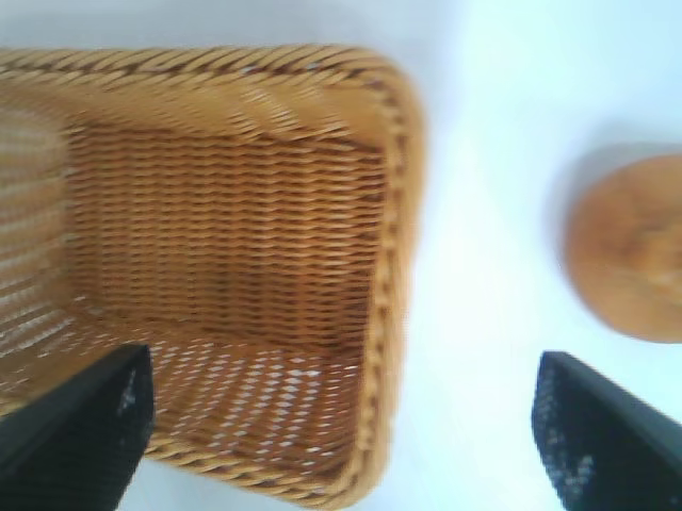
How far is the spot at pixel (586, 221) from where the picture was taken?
~25.2 centimeters
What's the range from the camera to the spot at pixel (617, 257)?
~22.3 centimeters
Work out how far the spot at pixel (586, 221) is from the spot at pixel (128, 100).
~22.9 centimeters
